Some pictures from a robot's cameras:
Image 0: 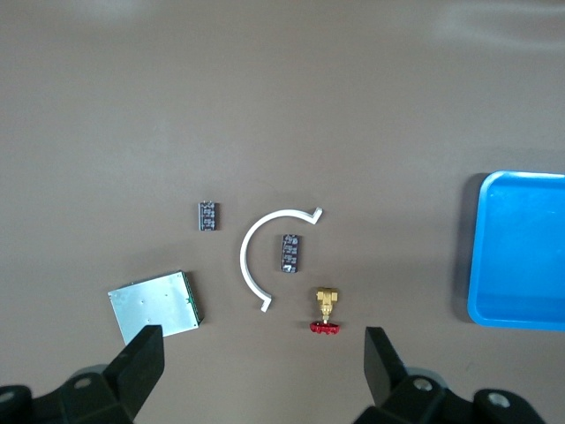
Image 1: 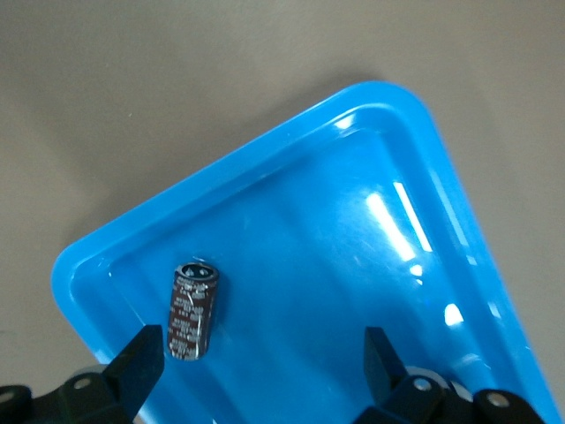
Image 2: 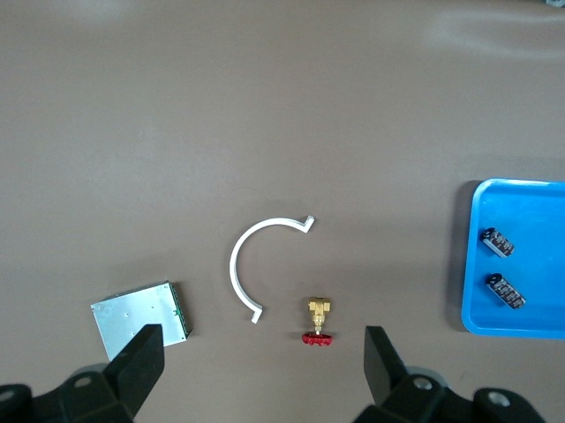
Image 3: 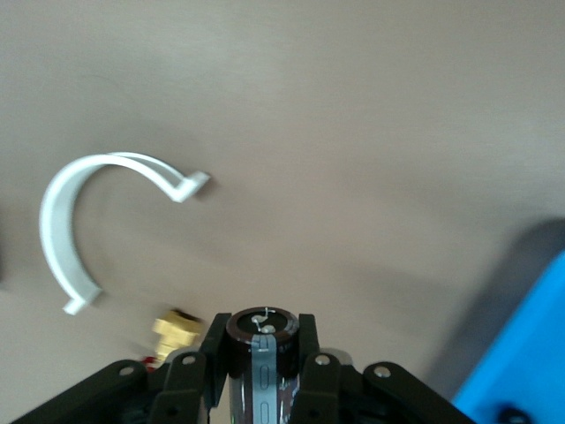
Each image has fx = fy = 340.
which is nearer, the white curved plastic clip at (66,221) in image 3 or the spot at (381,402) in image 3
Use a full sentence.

Of the white curved plastic clip at (66,221) in image 3 and the spot at (381,402) in image 3, the lower depth value goes to the spot at (381,402) in image 3.

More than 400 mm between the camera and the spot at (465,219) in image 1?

no

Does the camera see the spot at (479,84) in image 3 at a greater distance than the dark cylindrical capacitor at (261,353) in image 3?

yes

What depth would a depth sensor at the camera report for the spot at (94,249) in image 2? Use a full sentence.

The estimated depth of the spot at (94,249) in image 2 from the camera is 570 mm.

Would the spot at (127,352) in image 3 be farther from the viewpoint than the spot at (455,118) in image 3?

yes

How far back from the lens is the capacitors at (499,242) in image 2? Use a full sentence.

The capacitors at (499,242) in image 2 appears at a camera distance of 557 mm.

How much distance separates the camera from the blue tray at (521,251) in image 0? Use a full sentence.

The depth of the blue tray at (521,251) in image 0 is 594 mm.

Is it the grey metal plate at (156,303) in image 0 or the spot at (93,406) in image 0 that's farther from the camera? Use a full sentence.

Looking at the grey metal plate at (156,303) in image 0 and the spot at (93,406) in image 0, the one further back is the grey metal plate at (156,303) in image 0.

